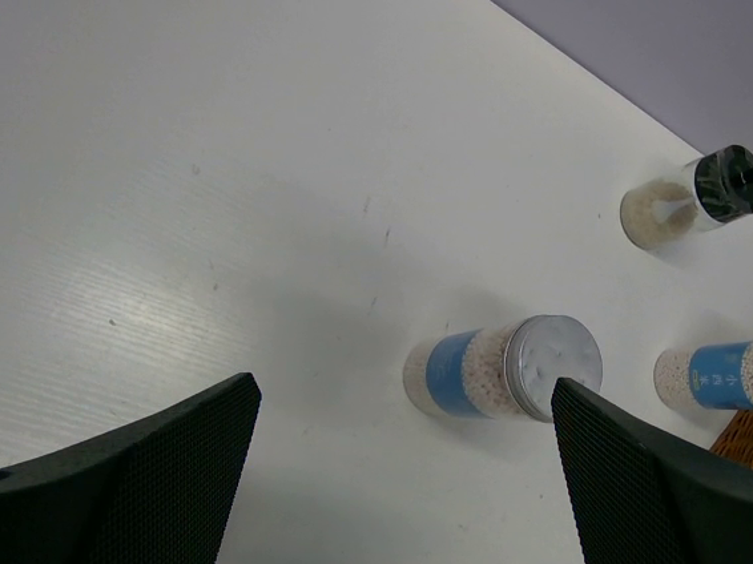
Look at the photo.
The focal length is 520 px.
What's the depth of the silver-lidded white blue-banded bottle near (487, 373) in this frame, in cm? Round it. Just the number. 29
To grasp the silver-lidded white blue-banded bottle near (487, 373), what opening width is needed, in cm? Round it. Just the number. 5
